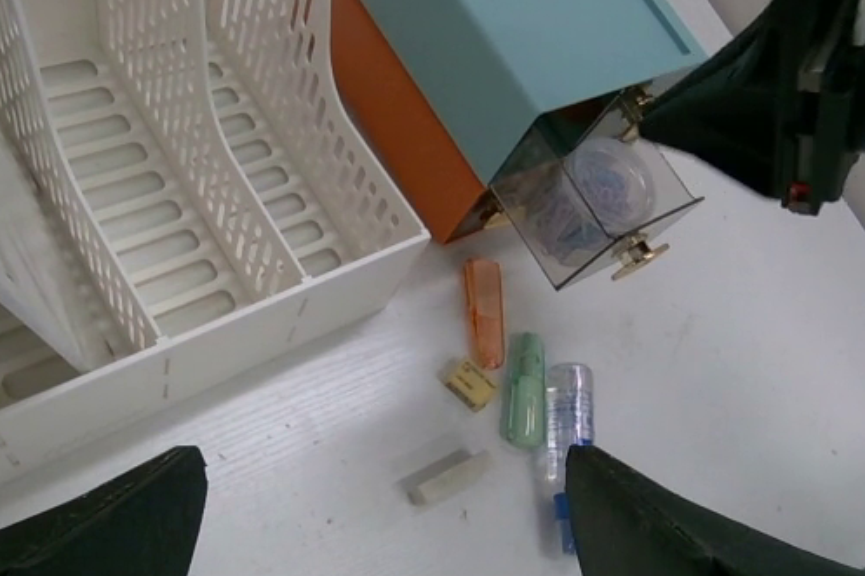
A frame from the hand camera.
In this shot, the vertical image direction of the orange marker at (481, 272) with respect to the green marker at (524, 411) is up.
The gripper lines up with the orange marker at (481, 272) by moving to the right.
From the camera's view, the hand is located, with respect to the green marker at (524, 411), on the left.
